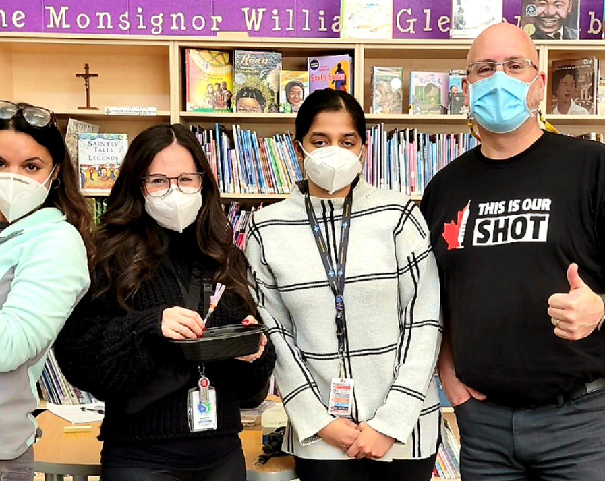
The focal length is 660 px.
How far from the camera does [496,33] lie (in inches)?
69.0

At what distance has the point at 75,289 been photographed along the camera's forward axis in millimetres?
1399

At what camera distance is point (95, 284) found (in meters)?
1.55

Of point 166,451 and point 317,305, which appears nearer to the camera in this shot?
point 166,451

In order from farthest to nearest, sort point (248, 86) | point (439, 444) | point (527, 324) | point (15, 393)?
1. point (248, 86)
2. point (439, 444)
3. point (527, 324)
4. point (15, 393)

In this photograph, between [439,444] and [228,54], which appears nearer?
[439,444]

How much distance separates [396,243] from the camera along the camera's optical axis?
1804 millimetres

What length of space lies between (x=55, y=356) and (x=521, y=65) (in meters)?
1.37

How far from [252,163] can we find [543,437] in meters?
2.17

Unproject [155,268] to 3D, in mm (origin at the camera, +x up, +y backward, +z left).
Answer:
(-67, -1596, 358)

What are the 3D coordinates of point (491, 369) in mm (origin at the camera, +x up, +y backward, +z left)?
(-314, -1627, -459)

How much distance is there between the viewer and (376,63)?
367cm

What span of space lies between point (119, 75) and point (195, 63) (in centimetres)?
53

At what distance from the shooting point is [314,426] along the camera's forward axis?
169cm

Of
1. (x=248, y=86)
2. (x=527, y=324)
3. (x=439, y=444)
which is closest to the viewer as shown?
(x=527, y=324)

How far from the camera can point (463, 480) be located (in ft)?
5.71

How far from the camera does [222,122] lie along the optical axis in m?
3.53

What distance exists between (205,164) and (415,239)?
60cm

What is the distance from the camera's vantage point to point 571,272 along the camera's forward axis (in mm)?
1431

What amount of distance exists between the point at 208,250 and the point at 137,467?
541 mm

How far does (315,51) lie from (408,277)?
205cm

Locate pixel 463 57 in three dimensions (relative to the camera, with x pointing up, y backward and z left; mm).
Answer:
(980, -3596, -859)

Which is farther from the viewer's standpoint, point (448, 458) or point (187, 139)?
point (448, 458)
